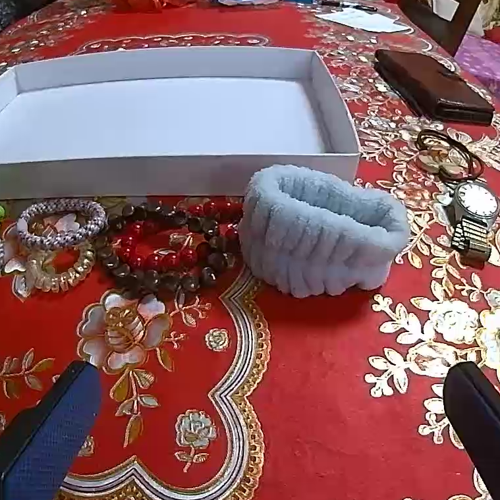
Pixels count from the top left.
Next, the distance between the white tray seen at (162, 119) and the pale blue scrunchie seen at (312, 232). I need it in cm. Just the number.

21.0

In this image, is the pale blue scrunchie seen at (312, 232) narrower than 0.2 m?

yep

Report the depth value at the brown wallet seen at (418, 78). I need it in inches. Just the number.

15.4

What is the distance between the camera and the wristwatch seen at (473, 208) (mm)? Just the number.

243

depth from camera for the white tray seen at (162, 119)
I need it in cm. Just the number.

32.2

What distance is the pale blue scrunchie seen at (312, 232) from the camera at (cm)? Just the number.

17.4

